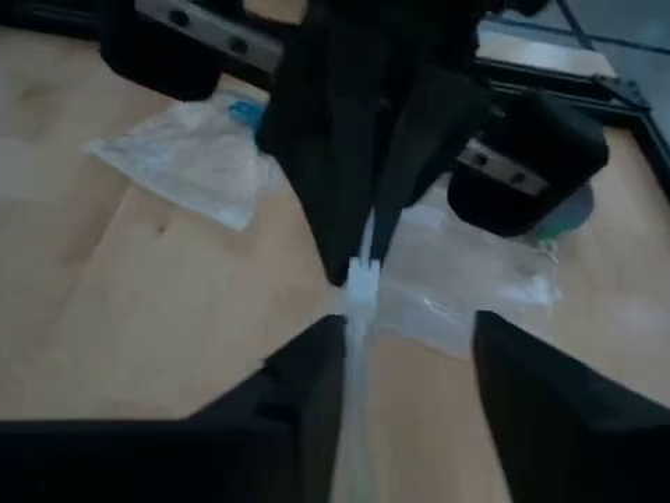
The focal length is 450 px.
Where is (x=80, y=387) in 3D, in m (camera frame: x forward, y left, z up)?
(0.276, 0.150, -0.081)

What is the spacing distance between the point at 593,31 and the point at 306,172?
2952mm

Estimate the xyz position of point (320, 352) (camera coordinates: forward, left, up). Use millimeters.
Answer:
(81, 2, -18)

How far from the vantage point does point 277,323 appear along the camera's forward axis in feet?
1.04

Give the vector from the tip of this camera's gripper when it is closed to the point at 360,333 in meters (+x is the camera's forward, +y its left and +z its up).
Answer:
(0.004, 0.011, -0.001)

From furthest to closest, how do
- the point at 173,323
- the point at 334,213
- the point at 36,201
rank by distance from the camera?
the point at 36,201, the point at 173,323, the point at 334,213

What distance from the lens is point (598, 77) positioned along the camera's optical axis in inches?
21.35

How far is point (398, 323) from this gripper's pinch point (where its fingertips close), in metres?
0.22

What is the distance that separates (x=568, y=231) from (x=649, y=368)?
0.442 feet

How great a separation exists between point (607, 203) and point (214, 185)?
378mm

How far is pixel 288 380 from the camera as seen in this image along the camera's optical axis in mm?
71

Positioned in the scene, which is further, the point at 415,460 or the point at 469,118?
the point at 415,460

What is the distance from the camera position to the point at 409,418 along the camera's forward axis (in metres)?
0.29

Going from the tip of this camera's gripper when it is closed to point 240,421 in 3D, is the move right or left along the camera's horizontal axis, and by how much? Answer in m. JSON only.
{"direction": "left", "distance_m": 0.029}

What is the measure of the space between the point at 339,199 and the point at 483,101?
68 millimetres

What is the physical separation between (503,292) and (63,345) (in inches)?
12.19

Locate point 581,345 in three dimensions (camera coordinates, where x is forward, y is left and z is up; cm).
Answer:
(33.3, -18.7, -7.1)

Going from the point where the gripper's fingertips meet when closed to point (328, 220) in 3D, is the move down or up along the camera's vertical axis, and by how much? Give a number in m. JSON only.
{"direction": "up", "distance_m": 0.028}

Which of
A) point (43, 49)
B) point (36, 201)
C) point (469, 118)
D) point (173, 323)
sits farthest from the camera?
point (43, 49)

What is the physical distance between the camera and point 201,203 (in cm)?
37.3

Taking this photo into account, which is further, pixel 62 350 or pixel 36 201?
pixel 36 201

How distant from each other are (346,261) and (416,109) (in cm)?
6.1

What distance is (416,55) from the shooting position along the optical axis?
16.0 cm

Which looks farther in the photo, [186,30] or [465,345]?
[465,345]

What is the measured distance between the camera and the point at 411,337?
321mm

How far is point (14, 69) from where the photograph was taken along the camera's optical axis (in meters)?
0.45

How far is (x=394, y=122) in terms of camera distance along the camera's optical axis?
0.15 m
